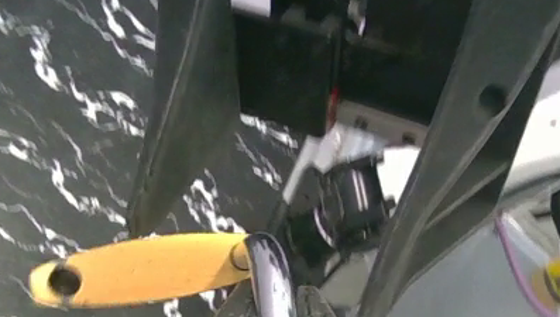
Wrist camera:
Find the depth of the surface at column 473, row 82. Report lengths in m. 0.176m.
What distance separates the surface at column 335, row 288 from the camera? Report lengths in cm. 67.8cm.
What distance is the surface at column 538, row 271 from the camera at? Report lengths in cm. 92.8cm.
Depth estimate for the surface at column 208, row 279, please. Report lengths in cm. 16.8cm.
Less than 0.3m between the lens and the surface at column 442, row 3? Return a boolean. True
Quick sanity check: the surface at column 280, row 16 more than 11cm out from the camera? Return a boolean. True
